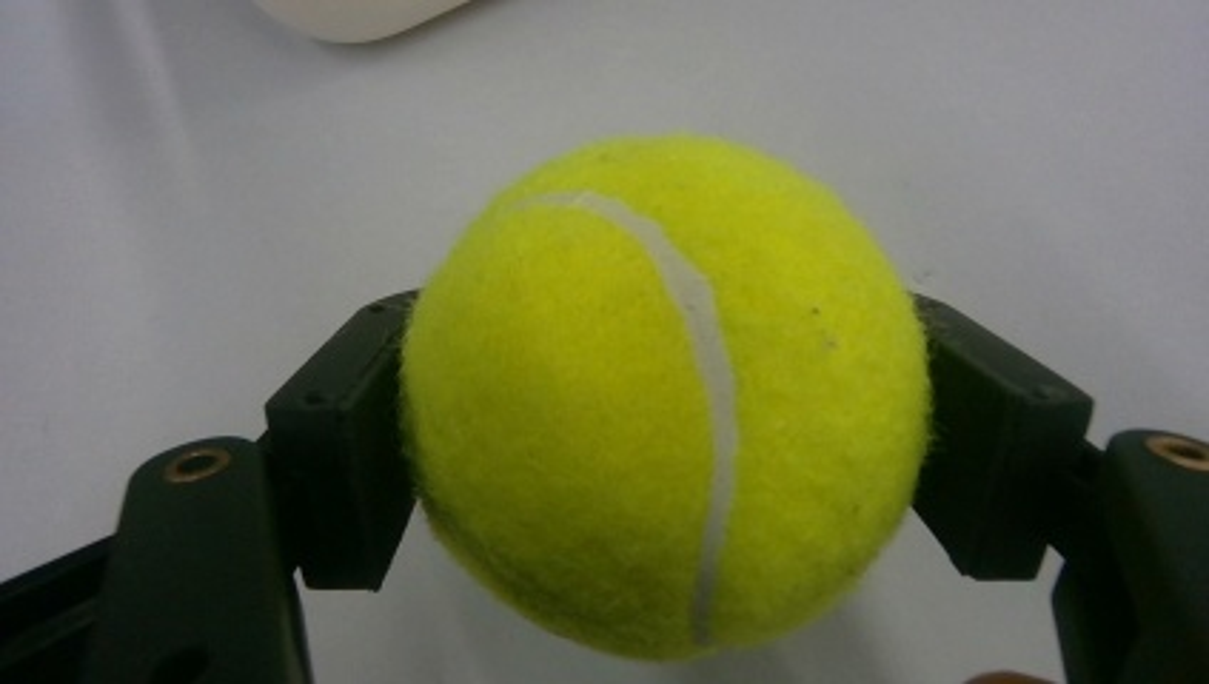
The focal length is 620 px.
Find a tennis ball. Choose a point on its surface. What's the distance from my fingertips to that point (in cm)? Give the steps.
Where the fingertips would meet: at (652, 377), depth ≈ 11.2 cm
Tennis ball: at (665, 369), depth ≈ 6.2 cm
Ahead = object depth − fingertip depth = 6.2 − 11.2 = -5.0 cm
Right of the fingertips ≈ -0.3 cm
Down from the fingertips ≈ -0.4 cm
Distance = √(ahead² + right² + down²) = √((-5.0)² + (-0.3)² + (-0.4)²) = 5.0 cm
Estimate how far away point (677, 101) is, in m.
0.167
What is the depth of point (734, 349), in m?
0.062
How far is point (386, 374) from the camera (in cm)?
8.1
